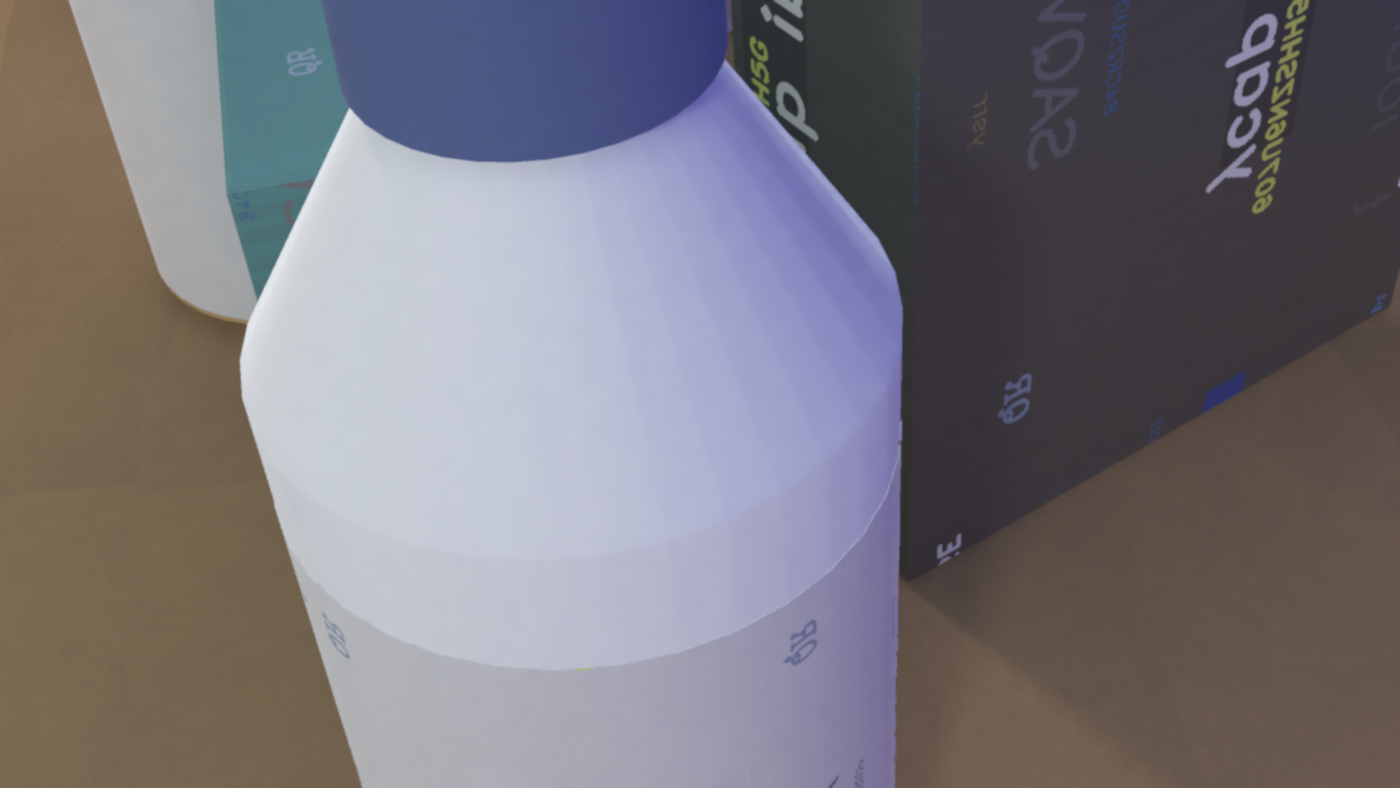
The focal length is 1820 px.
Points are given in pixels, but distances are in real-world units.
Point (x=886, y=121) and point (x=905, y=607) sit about 7.4 cm from each other.
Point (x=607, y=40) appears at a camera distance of 12.4 cm.
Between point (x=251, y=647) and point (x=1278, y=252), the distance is 15.5 cm.
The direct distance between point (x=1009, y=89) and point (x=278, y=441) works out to 9.9 cm.
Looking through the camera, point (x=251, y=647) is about 25.1 cm away.
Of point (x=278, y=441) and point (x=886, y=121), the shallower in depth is point (x=278, y=441).
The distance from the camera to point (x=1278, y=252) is 26.0 cm.
